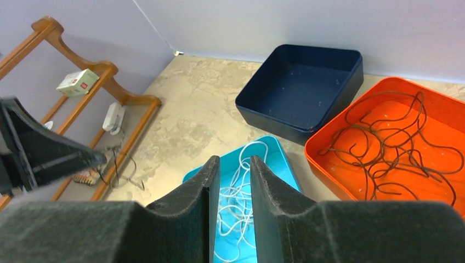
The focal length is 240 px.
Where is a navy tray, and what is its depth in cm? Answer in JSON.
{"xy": [302, 87], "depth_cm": 49.8}
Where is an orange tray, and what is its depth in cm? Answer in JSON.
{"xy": [443, 131], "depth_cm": 33.3}
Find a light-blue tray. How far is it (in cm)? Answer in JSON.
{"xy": [278, 164], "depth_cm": 41.8}
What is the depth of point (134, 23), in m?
0.766
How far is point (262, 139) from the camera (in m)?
0.399
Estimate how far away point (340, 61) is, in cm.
45.8
